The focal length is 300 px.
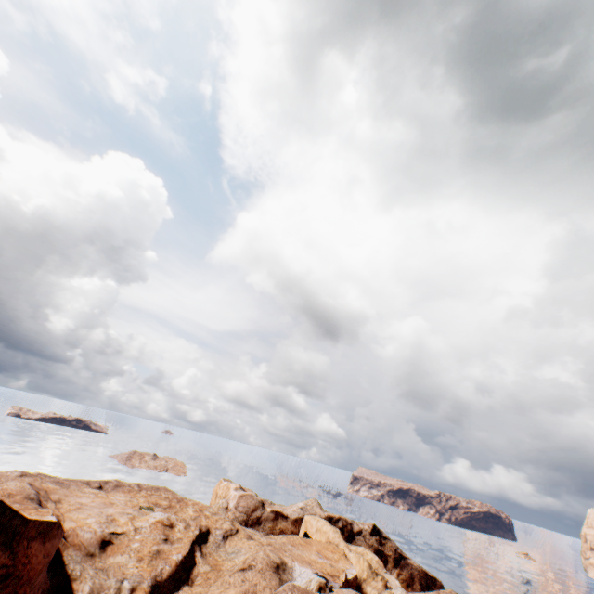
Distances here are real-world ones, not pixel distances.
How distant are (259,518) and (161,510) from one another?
18730 millimetres

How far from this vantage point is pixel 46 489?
33.0m

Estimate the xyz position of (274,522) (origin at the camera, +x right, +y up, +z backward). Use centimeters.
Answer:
(-440, -4375, -5750)

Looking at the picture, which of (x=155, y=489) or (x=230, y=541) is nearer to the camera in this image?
(x=230, y=541)

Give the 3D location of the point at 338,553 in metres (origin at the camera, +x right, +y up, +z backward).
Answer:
(6.26, -38.91, -45.03)

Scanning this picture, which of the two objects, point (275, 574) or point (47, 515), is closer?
point (47, 515)

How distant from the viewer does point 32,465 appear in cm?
7819

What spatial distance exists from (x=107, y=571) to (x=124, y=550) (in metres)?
4.09

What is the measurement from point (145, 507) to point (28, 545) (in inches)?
1649

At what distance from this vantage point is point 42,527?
14602 mm

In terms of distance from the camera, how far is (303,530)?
57344 millimetres

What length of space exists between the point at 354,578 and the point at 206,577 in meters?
21.6

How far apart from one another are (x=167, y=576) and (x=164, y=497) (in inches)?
1448

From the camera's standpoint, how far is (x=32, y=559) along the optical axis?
13852mm

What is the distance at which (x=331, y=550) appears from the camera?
45.8 metres

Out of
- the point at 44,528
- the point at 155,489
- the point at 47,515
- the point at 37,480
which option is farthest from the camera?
the point at 155,489

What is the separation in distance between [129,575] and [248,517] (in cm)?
3907

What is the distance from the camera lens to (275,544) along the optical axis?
4291 cm

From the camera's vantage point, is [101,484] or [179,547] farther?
[101,484]

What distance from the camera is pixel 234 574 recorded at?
2795 cm

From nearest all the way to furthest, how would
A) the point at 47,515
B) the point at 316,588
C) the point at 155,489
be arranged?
the point at 47,515 < the point at 316,588 < the point at 155,489

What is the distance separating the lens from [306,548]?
44188mm

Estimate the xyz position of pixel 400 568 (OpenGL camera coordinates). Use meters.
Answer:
(22.34, -58.61, -64.12)
